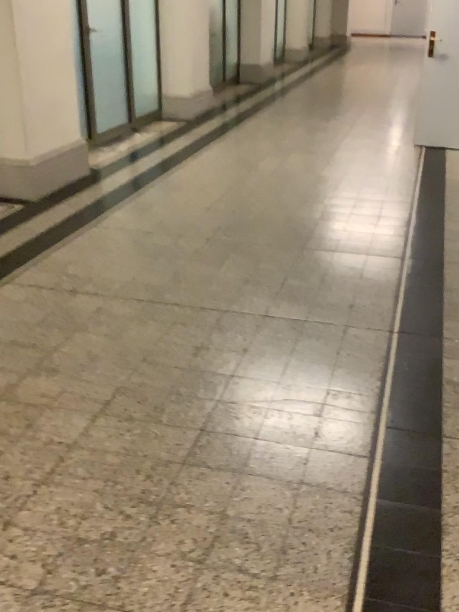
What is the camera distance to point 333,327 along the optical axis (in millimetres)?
3251

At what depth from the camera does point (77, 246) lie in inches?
168

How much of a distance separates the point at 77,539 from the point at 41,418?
673 millimetres

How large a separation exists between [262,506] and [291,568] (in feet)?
0.85

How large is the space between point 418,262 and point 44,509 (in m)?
2.67

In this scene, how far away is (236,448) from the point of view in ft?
7.96

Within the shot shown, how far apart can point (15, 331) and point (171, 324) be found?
2.34ft

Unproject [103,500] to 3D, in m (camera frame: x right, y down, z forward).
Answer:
(-0.39, 0.60, 2.18)

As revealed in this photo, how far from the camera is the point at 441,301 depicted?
3.54 meters

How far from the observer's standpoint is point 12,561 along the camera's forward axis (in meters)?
1.95

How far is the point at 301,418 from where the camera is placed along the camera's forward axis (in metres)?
2.59

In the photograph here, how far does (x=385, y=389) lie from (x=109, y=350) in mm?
1198

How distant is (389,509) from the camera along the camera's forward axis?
6.98 feet

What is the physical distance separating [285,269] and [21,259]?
1528mm

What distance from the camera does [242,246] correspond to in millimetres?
4281

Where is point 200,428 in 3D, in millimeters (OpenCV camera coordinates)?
(-104, 445, 2536)

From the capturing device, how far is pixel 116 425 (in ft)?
8.37

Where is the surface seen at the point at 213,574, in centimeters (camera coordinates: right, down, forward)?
(-4, 73, 190)
